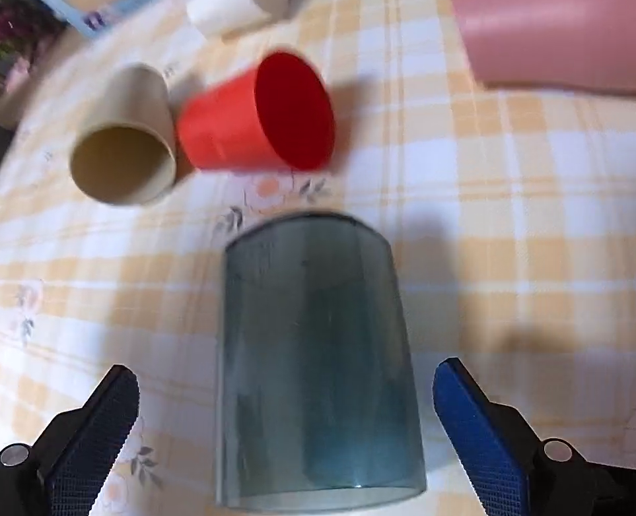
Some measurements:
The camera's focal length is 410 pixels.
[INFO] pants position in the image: pants not found
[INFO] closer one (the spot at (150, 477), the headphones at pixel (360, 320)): not in this picture
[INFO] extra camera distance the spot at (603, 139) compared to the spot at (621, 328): 3 centimeters
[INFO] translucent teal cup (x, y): (319, 367)
